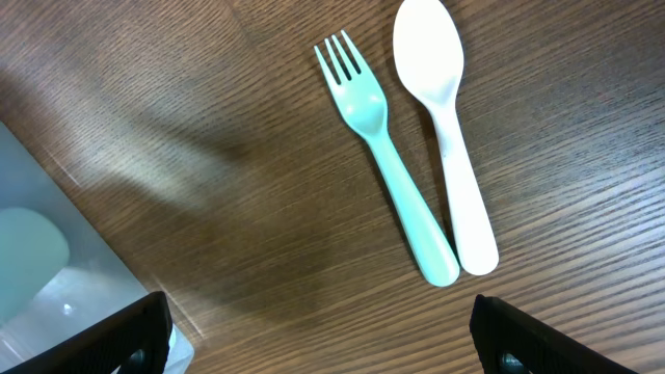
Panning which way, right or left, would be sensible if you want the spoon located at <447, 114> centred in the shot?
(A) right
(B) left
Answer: A
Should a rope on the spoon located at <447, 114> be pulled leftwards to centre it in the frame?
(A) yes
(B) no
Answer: A
